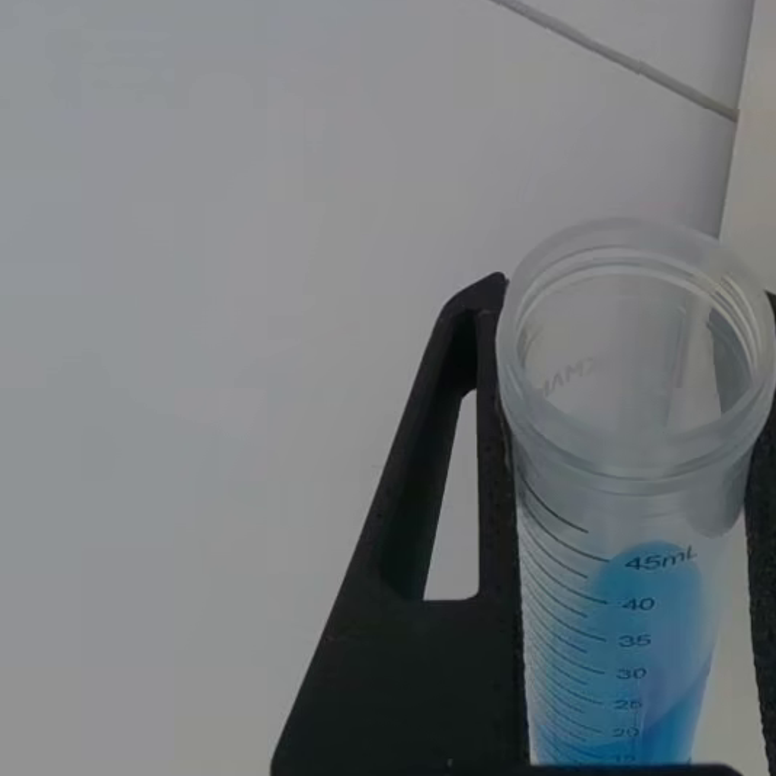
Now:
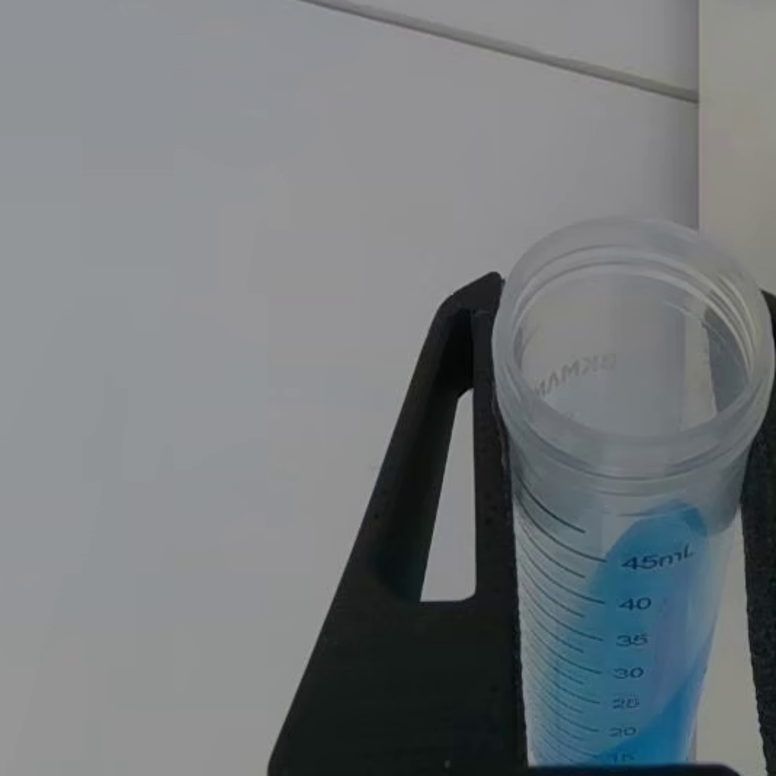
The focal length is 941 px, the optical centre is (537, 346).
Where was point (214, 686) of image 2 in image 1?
[187, 616]
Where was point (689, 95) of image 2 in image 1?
[726, 110]
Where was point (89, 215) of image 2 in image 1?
[130, 119]
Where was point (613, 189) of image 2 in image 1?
[643, 189]
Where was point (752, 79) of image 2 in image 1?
out of view
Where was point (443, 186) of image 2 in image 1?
[483, 155]
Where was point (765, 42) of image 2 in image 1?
out of view
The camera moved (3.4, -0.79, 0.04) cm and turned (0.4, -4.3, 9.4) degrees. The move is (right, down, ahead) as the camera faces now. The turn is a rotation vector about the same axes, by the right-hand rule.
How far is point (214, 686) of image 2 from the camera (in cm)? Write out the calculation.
Match in image 1: (187, 616)
Lens distortion: small
With the camera's turn undone = (187, 616) rotated by (-0.4, 4.3, -9.4) degrees = (312, 664)
Shift in x = 312 - 214 = 98 px
Pixels from centre = 312 - 537 = -225 px
Depth = (focal length × move right - pixels from centre × move ahead) / shift = (941 × 3.4 - (-225) × 0.04) / 98 = (3199.4 - (-9)) / 98 = 3208.4 / 98 = 32.7 cm
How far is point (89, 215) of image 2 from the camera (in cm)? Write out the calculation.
Match in image 1: (130, 119)
Lens distortion: small
With the camera's turn undone = (130, 119) rotated by (-0.4, 4.3, -9.4) degrees = (182, 194)
Shift in x = 182 - 89 = 93 px
Pixels from centre = 182 - 537 = -355 px
Depth = (focal length × move right - pixels from centre × move ahead) / shift = (941 × 3.4 - (-355) × 0.04) / 93 = (3199.4 - (-14.2)) / 93 = 3213.6 / 93 = 34.6 cm
